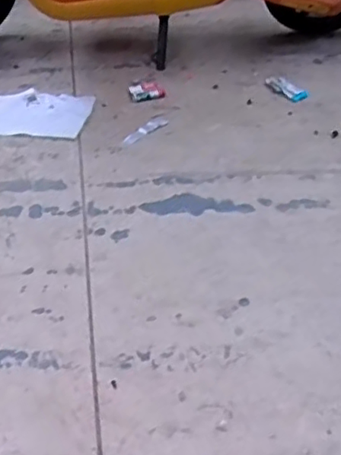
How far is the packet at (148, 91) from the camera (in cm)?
177.5
